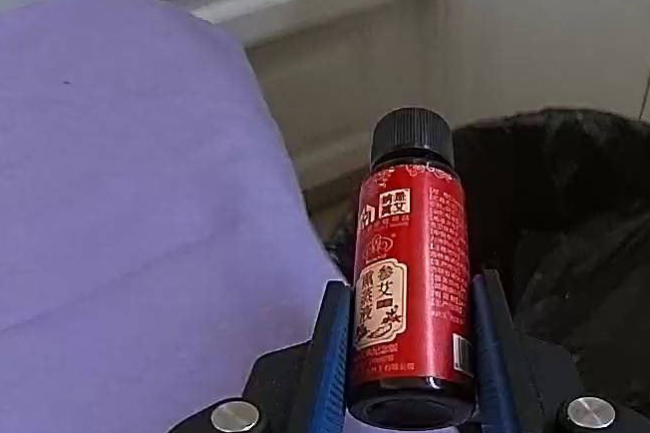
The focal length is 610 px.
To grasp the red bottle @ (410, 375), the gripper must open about 2 cm.
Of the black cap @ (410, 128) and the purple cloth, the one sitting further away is the purple cloth.
